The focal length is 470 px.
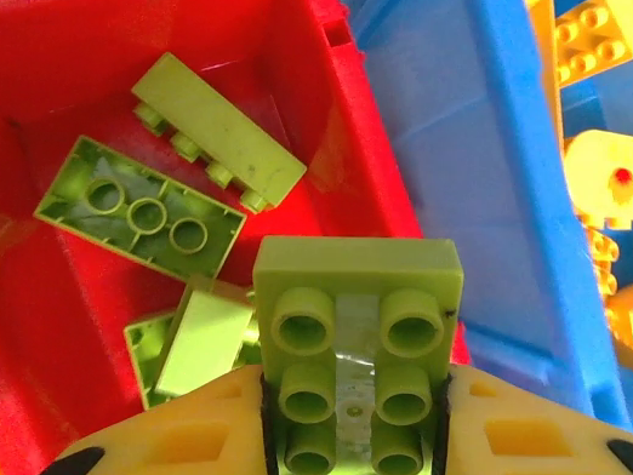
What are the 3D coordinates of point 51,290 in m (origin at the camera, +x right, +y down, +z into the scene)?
(-0.085, 0.017, 0.157)

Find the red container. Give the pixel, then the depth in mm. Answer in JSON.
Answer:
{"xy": [341, 110], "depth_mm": 136}

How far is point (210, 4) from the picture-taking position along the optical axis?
0.142 m

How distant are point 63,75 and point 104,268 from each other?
7.2cm

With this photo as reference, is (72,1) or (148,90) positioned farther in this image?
(148,90)

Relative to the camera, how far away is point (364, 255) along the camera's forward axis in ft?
0.258

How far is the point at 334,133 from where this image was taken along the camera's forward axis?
148 millimetres

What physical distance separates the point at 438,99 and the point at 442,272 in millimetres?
82

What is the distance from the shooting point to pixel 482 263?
142mm

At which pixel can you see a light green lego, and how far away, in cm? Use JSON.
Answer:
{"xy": [357, 304], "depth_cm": 7.8}

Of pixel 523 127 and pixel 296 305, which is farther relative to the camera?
pixel 523 127

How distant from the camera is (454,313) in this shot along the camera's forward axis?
78 millimetres

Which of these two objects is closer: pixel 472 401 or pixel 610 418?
pixel 472 401

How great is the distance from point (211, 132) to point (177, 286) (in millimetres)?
65

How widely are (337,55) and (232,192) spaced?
0.276ft

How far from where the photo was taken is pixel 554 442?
0.213ft

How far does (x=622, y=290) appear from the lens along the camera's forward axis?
22.5 centimetres

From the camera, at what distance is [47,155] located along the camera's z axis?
0.183 m

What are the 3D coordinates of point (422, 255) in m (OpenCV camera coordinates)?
(0.018, 0.003, 0.079)
